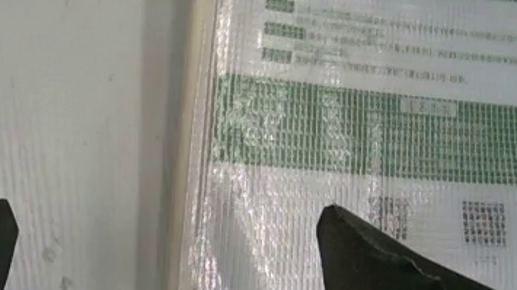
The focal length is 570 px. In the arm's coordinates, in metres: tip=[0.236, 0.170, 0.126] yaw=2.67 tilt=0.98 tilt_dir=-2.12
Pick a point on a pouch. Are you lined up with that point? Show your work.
Pouch: at (405, 88)
Spot straight below the gripper: (147, 212)
Offset right in the image ≈ 0.122 m
Offset up in the image ≈ 0.059 m
Image right, in the arm's axes = (cos(yaw), sin(yaw)) = (cos(2.67), sin(2.67)) = (-0.891, 0.454)
Image up, in the arm's axes = (-sin(yaw), cos(yaw)) = (-0.454, -0.891)
Move = offset right × image right + offset up × image up = 0.122 × (-0.891, 0.454) + 0.059 × (-0.454, -0.891) = (-0.135, 0.003) m
Target = tip + move = (0.236, 0.170) + (-0.135, 0.003) = (0.101, 0.173) m
Length of the move = √((-0.135)² + 0.003²) = 0.135 m
Lined up (within 0.02 m)? 0.135 ≥ 0.02, so no
